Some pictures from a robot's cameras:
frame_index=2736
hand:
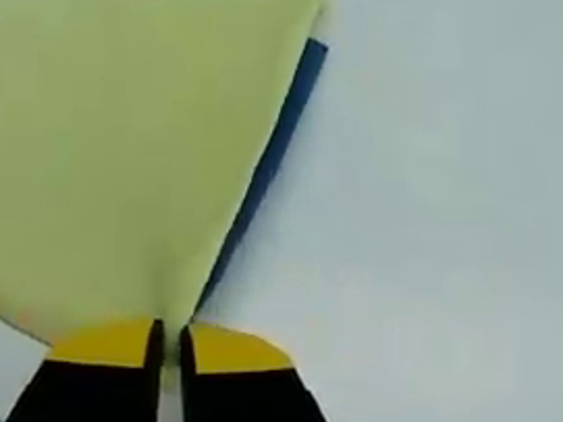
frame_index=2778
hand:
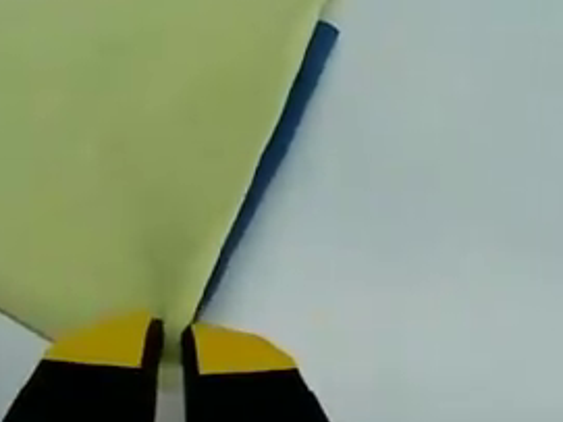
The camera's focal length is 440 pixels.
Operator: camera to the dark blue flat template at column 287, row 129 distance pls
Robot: roughly 6.4 inches
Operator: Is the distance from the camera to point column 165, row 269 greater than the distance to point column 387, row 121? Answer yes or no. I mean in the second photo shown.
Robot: no
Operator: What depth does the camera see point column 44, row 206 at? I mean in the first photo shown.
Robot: roughly 5.9 inches
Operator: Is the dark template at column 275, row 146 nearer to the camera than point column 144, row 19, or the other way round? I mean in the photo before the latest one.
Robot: the dark template at column 275, row 146
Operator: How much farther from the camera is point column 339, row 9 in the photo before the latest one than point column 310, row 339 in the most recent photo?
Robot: 3.4 inches
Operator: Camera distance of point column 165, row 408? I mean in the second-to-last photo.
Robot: roughly 4.7 inches
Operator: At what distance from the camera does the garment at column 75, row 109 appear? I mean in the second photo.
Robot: roughly 6.7 inches
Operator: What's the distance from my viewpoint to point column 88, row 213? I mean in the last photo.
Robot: roughly 5.8 inches
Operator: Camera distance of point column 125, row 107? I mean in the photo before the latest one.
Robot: roughly 6.8 inches
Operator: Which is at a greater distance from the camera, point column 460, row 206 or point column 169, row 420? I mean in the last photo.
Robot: point column 460, row 206
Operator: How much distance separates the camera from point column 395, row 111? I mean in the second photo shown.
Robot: roughly 6.5 inches
